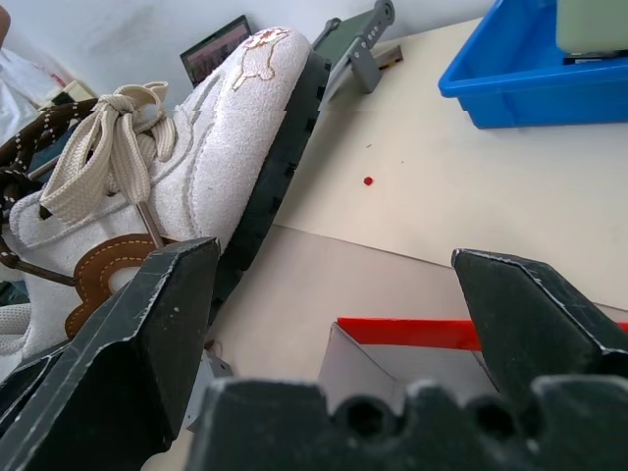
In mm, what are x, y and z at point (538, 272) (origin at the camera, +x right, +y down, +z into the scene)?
(43, 7, 72)

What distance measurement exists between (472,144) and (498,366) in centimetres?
32.8

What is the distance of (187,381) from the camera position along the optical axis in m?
0.074

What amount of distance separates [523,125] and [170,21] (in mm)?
928

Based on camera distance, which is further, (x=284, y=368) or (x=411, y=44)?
(x=411, y=44)

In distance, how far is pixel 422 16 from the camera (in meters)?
0.564

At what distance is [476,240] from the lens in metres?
0.301

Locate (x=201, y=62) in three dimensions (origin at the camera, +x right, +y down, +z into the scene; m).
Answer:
(-0.272, -0.430, 0.963)

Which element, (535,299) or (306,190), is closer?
(535,299)

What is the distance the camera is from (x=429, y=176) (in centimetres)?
37.7

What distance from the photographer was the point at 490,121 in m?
0.359

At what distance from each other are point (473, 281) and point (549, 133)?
0.296 metres

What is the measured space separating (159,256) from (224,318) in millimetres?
342

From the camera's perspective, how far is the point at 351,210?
0.408 metres

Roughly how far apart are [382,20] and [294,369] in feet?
1.609

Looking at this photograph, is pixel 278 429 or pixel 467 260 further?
pixel 467 260

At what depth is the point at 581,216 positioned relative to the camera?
26.5 centimetres

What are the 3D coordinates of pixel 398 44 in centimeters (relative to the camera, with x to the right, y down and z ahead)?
(13.5, -28.9, 58.7)

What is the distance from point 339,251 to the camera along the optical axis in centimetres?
38.0

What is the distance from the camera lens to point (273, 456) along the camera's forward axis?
0.042 metres

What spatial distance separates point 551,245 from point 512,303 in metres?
0.225

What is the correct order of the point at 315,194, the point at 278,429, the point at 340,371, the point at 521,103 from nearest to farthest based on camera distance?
1. the point at 278,429
2. the point at 340,371
3. the point at 521,103
4. the point at 315,194

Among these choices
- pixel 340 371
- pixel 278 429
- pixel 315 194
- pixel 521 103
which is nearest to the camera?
pixel 278 429
